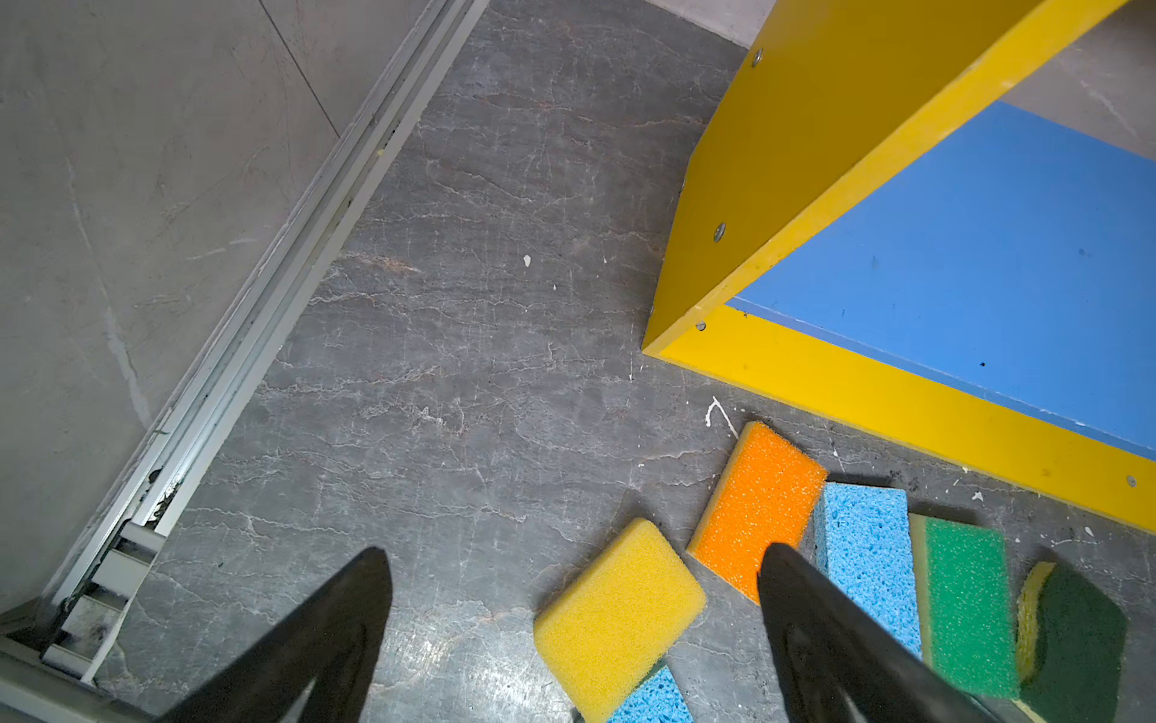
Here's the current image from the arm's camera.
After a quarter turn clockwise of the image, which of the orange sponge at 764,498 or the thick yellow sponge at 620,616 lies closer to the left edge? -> The thick yellow sponge.
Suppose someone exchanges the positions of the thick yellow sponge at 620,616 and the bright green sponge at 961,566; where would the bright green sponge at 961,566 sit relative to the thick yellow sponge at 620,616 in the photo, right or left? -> Left.
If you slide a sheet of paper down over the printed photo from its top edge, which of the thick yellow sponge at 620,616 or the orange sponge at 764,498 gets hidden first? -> The orange sponge.
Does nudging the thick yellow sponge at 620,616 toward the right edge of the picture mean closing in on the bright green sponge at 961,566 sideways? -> Yes.
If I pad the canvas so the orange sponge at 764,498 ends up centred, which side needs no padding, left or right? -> Left.
